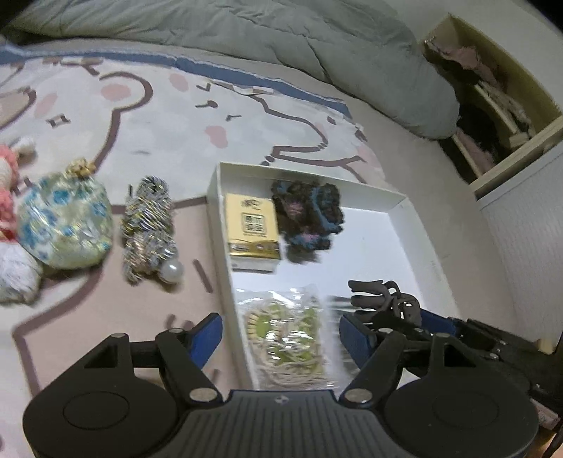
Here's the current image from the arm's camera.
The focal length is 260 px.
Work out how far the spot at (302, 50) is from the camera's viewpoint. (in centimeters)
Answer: 51.5 cm
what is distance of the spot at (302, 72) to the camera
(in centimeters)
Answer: 57.5 cm
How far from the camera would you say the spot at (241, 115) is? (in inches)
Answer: 13.9 in
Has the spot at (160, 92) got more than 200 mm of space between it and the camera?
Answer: yes
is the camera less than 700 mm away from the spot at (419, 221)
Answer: yes
